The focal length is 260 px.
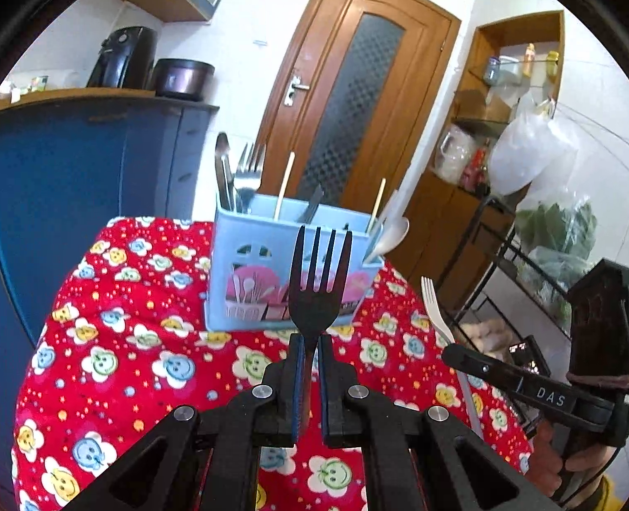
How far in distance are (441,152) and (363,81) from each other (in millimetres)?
569

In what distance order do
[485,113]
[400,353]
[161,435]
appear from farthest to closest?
1. [485,113]
2. [400,353]
3. [161,435]

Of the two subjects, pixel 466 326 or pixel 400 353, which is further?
pixel 466 326

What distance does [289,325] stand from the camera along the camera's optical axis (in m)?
0.275

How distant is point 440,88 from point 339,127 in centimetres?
69.1

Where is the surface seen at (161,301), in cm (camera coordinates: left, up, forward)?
(18.1, -5.1, 25.9)

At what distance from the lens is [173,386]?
170 mm

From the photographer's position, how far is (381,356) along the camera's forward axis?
0.286 metres

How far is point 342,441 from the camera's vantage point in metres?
0.061

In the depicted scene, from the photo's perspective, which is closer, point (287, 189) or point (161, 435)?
point (161, 435)

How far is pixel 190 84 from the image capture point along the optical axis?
855mm

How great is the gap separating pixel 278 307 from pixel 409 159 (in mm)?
1407

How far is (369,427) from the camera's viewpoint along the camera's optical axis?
59 mm

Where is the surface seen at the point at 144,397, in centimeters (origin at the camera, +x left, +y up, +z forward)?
(13.9, -11.2, 15.0)

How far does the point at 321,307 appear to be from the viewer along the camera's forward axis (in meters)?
0.123

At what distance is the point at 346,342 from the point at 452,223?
0.916 m

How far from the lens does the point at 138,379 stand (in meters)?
0.159

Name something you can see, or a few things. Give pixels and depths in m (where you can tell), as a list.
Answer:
- metal fork (322, 292)
- wooden door (351, 99): 1.200 m
- blue cabinet (70, 165)
- light blue utensil box (252, 281): 0.229 m
- red smiley-flower tablecloth (123, 347): 0.178 m
